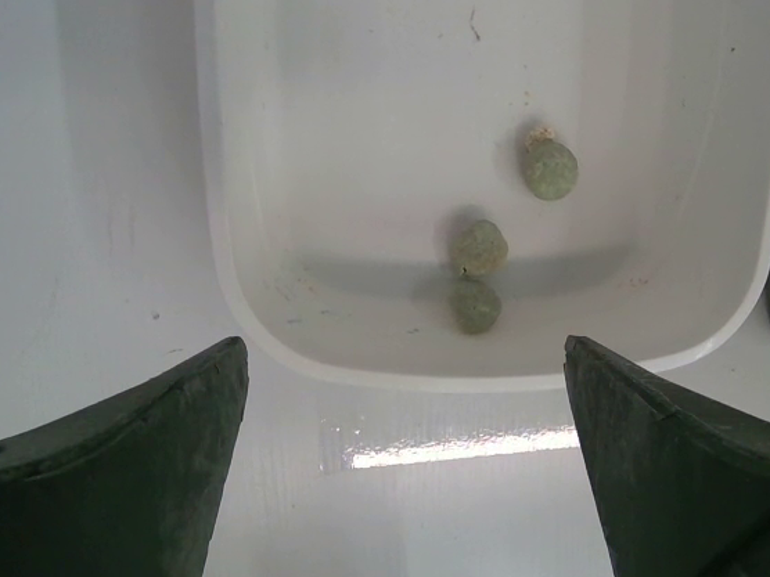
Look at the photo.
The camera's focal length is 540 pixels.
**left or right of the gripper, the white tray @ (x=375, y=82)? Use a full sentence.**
For alignment with the white tray, the direction of travel is left.

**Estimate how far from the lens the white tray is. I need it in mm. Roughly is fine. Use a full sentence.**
Along the camera's viewing axis, the white tray is 301mm out.

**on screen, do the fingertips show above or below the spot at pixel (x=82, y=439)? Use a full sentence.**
In the frame, the fingertips are above the spot at pixel (x=82, y=439).

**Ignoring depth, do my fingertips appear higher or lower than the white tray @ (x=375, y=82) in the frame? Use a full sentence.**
In the frame, the fingertips appear lower than the white tray @ (x=375, y=82).

